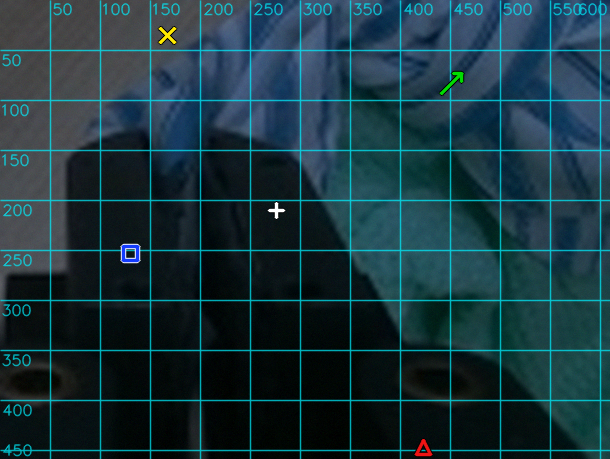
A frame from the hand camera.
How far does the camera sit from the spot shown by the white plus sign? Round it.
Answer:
~9cm
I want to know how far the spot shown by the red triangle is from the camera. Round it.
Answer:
~7cm
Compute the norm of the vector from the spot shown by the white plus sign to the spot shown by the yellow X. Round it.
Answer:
~15cm
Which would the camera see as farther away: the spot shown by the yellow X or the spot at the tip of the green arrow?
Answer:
the spot shown by the yellow X
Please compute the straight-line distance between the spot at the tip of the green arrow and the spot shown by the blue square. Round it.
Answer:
~5cm
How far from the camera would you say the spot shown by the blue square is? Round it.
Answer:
~8cm
